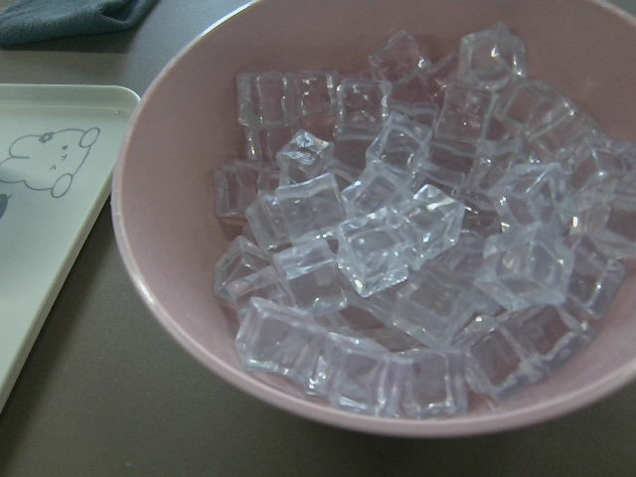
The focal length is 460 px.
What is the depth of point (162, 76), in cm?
18.8
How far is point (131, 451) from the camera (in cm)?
20.4
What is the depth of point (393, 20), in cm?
22.2
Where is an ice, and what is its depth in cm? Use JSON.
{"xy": [527, 267], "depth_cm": 15.2}
